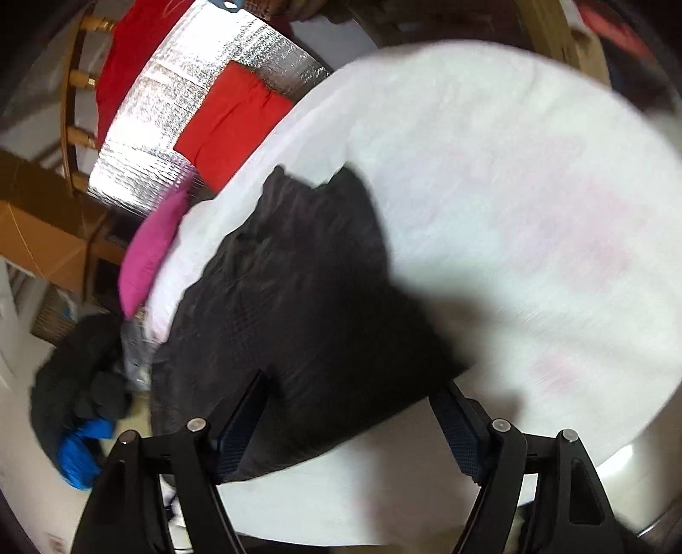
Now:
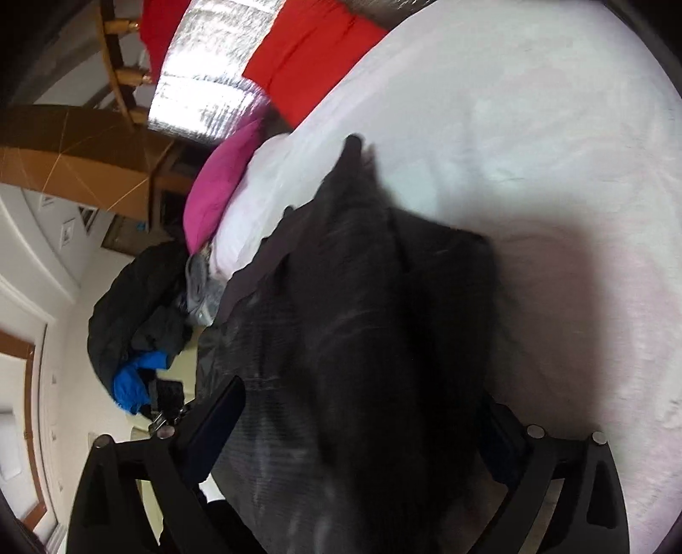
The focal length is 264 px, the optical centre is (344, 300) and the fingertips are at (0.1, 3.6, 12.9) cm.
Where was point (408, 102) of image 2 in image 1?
[314, 141]
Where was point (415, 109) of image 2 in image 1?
[318, 142]
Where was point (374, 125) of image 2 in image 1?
[292, 161]
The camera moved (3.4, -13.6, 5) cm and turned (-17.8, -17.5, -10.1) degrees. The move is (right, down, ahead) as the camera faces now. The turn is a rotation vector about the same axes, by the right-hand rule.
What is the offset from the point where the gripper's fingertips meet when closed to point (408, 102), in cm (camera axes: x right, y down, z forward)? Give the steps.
In image 1: (314, 141)
Lens distortion: large, but it has little effect on this depth
Without the rotation = (314, 141) rotated by (17.8, 17.5, 10.1) degrees = (447, -7)
Shift in y = -7 - 102 = -109 px
Pixels from centre = -7 - 300 = -307 px
Depth = (focal length * move down - pixels from centre * move ahead) / shift = (264 * (-13.6) - (-307) * 5) / (-109) = (-3590.4 - (-1535)) / (-109) = -2055.4 / (-109) = 18.9 cm
Right of the camera ≈ 6.0 cm
Down from the camera ≈ -18.4 cm
From the fingertips = (right, down, depth) - fingertips = (6.0, -18.4, 18.9) - (0.1, 3.6, 12.9) = (5.9, -22.0, 6.0) cm
Between the fingers? no
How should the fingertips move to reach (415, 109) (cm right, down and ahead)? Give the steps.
In image 1: (318, 142)
Lens distortion: large, but it has little effect on this depth
Without the rotation = (318, 142) rotated by (17.8, 17.5, 10.1) degrees = (452, -6)
Shift in y = -6 - 109 = -115 px
Pixels from centre = -6 - 300 = -306 px
Depth = (focal length * move down - pixels from centre * move ahead) / shift = (264 * (-13.6) - (-306) * 5) / (-115) = (-3590.4 - (-1530)) / (-115) = -2060.4 / (-115) = 17.9 cm
Right of the camera ≈ 6.2 cm
Down from the camera ≈ -16.7 cm
From the fingertips = (right, down, depth) - fingertips = (6.2, -16.7, 17.9) - (0.1, 3.6, 12.9) = (6.1, -20.3, 5.0) cm
Between the fingers? no
